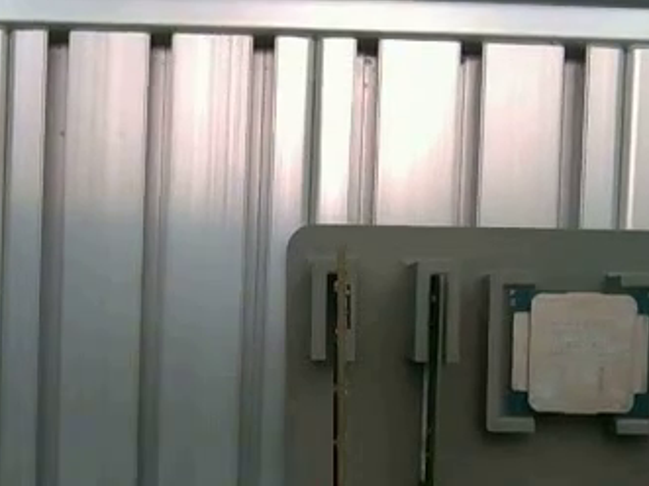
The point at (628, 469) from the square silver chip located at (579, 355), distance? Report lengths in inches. 2.0 in
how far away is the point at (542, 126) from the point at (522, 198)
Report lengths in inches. 1.1 in
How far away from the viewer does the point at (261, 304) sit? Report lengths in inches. 11.7 in
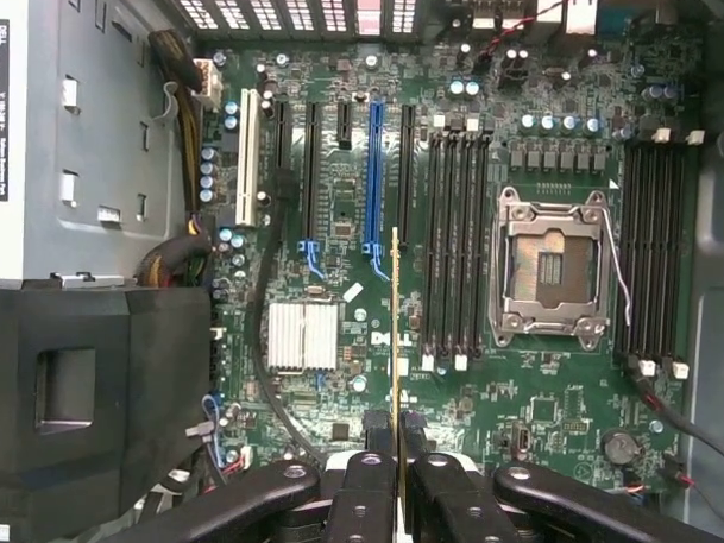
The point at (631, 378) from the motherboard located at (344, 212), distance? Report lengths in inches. 8.3 in
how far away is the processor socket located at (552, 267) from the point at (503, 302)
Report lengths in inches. 1.5 in
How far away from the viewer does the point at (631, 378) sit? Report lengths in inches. 11.4 in
